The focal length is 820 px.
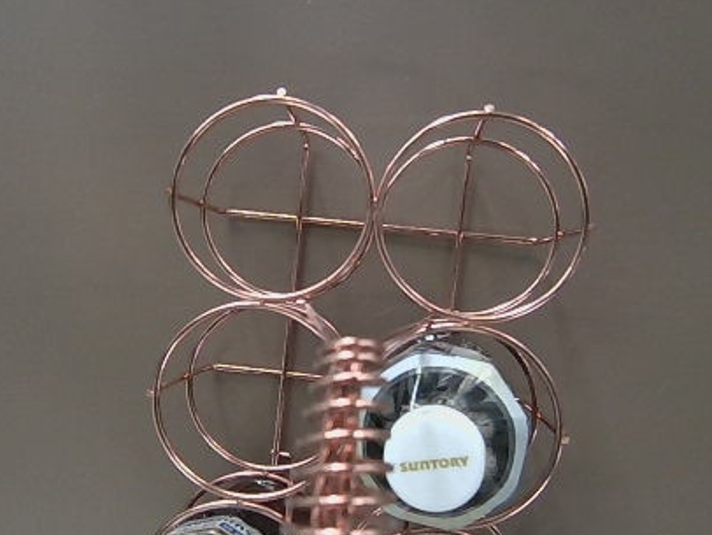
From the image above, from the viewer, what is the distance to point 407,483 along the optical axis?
0.24 m

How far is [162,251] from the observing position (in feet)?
1.51

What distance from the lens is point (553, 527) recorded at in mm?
448

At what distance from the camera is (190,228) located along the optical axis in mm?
460

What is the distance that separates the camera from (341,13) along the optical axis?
46.0cm

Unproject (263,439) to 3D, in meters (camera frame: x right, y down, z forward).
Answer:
(-0.052, 0.097, 0.455)

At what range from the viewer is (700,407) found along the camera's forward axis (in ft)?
1.47

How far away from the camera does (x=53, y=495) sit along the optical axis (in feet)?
1.50

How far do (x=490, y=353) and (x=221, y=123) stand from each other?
19.7cm

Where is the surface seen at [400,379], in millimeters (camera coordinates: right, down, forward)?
(15, 38, 276)

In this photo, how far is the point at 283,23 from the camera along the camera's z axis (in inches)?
18.15

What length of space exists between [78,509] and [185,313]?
13.2 centimetres

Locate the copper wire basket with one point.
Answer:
(260, 214)

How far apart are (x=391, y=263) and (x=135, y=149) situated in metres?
0.16

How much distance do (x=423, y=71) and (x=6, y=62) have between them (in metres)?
0.24
